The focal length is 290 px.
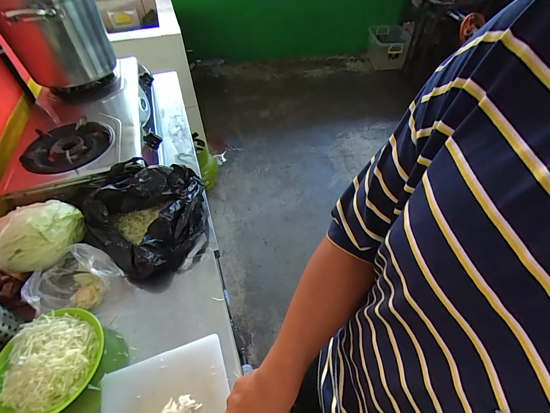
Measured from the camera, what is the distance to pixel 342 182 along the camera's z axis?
6.051ft

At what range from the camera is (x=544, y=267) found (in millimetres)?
167

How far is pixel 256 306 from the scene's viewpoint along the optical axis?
53.89 inches

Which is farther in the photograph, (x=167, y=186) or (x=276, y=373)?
(x=167, y=186)

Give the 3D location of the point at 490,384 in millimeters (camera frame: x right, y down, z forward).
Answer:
(142, 118, 191)

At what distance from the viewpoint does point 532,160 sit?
0.588ft

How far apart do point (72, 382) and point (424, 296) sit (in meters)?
0.552

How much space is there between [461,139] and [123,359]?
0.619 m

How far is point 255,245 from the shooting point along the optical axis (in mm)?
1576

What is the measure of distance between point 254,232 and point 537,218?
1482 mm

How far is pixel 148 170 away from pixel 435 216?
631mm

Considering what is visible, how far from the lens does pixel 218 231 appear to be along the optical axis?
164.7 centimetres

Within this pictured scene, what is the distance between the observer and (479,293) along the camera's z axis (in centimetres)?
19.6

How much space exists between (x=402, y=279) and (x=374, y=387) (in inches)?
5.59

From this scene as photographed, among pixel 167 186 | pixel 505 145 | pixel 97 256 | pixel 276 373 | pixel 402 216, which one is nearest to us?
pixel 505 145

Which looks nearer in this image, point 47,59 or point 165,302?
point 165,302

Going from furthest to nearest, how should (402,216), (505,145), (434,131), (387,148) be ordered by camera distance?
(387,148) > (402,216) > (434,131) > (505,145)

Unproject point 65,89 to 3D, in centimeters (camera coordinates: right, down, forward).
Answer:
(-67.6, -37.7, 92.9)

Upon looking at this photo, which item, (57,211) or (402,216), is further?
(57,211)

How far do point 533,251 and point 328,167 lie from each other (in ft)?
5.877

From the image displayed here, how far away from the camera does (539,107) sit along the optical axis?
18.4cm

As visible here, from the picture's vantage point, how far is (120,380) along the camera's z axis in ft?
1.650

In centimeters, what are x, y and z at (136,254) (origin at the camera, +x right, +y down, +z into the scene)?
(-28.5, 9.8, 59.3)
